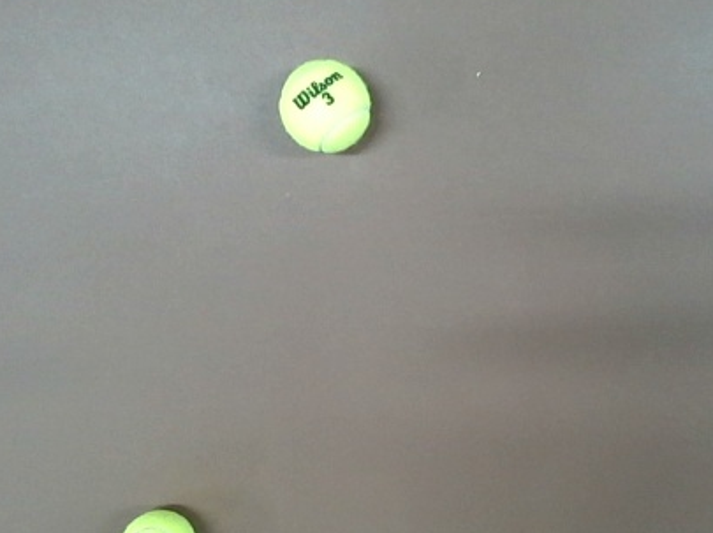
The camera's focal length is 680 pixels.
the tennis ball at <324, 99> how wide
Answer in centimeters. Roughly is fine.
About 7 cm.

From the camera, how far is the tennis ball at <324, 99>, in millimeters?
493 mm.

